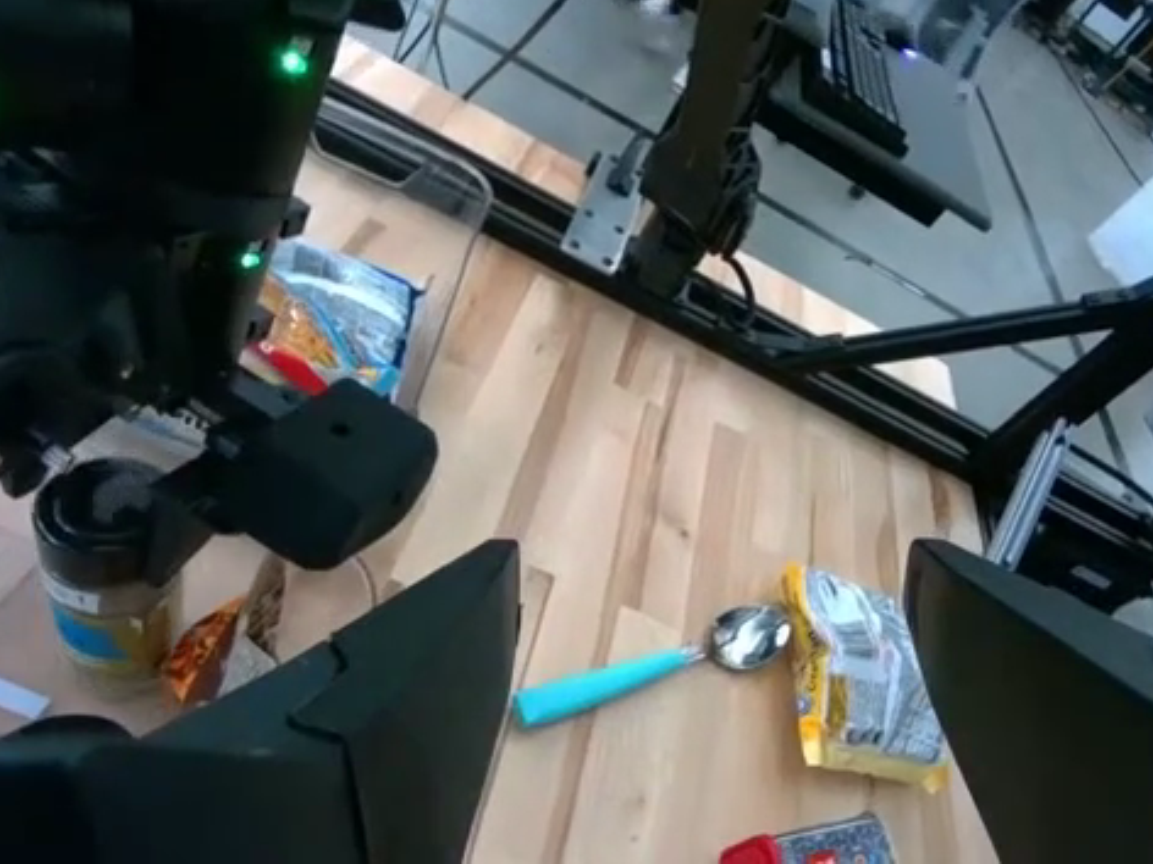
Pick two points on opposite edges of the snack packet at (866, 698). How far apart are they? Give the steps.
Physical size ~ 11.7 cm
Edge pixels: (853, 584), (876, 776)
Size in the image = sqrt((876 - 853)**2 + (776 - 584)**2) = 193 px
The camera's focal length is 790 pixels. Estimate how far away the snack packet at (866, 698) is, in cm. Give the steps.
Distance from the camera = focal length * physical size / size in the image = 790 * 11.7 / 193 = 47.9 cm
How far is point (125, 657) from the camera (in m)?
0.309
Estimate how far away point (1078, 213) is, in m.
4.519
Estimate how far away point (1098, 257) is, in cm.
418.5
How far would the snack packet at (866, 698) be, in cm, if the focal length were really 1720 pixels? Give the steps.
Distance from the camera = focal length * physical size / size in the image = 1720 * 11.7 / 193 = 104.3 cm
